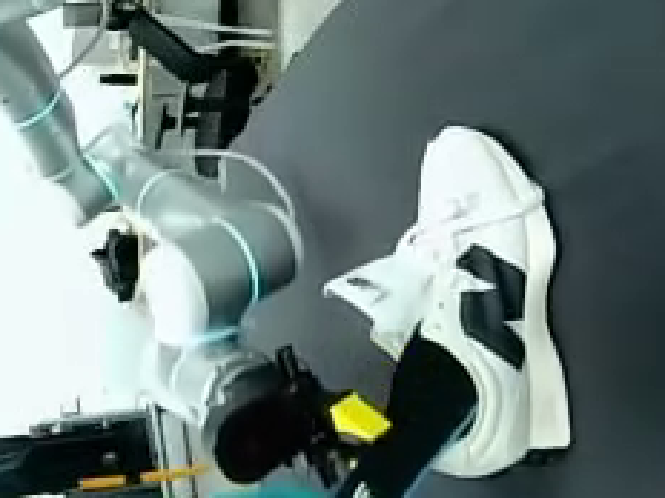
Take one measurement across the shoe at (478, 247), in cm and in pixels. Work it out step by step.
Physical span: about 27.9 cm
Edges: (459, 126), (512, 465)
Span in pixels = sqrt((512 - 459)^2 + (465 - 126)^2) = 343 px
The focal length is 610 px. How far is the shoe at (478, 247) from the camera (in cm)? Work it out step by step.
Distance = focal length * physical span / span in pixels = 610 * 27.9 / 343 = 49.6 cm
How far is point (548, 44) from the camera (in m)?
0.462
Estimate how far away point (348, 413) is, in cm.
44.4
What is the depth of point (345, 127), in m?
0.771
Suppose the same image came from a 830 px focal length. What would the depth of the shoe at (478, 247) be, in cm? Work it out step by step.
Distance = focal length * physical span / span in pixels = 830 * 27.9 / 343 = 67.5 cm
